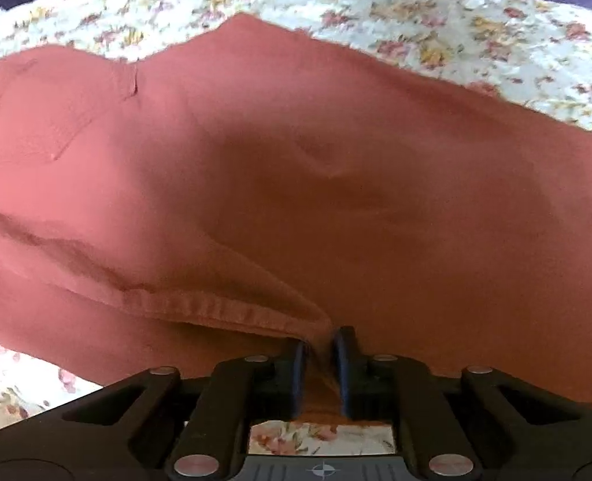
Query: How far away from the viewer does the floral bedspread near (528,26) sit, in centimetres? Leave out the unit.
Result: 33.4
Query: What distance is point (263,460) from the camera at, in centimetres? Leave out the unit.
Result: 6.3
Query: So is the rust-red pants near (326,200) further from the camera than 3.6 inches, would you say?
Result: Yes
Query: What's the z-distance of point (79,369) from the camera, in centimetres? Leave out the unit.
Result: 15.6
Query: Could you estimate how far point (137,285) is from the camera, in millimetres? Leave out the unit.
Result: 156
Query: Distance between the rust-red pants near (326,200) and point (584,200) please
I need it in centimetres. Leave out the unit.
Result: 14.8
